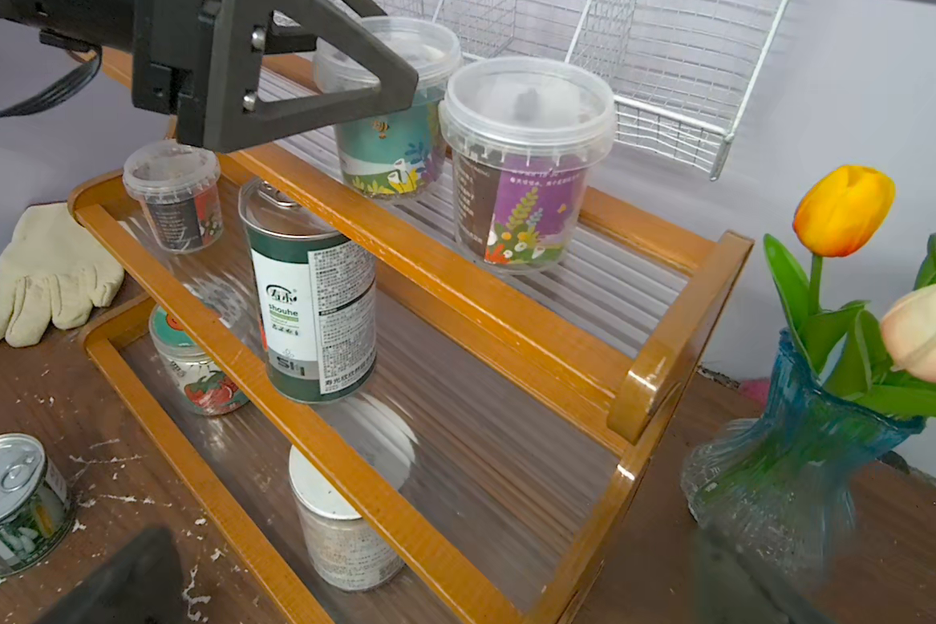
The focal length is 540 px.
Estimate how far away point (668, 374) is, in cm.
17.5
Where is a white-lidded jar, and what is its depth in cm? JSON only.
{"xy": [530, 118], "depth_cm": 19.9}
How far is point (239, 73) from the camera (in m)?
0.169
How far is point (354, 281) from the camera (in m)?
0.298
